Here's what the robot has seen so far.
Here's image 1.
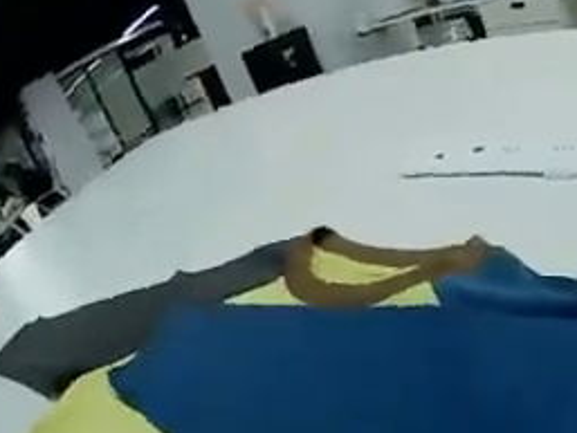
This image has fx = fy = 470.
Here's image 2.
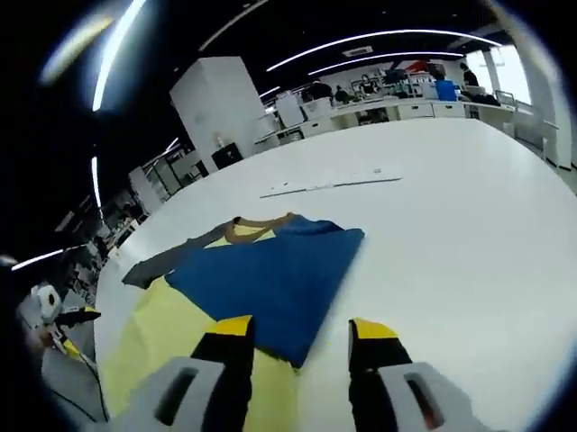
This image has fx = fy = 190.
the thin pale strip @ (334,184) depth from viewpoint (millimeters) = 336
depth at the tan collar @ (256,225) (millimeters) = 309
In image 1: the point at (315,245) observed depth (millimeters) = 331
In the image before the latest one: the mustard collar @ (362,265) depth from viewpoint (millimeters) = 280
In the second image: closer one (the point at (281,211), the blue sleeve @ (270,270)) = blue sleeve @ (270,270)
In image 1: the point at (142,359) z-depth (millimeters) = 288
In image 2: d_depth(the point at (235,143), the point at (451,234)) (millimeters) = 2233
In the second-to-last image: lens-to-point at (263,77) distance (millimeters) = 2703
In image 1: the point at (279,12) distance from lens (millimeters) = 2639
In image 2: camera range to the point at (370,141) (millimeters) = 472
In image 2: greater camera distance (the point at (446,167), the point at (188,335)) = point at (446,167)
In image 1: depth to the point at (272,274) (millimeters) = 321
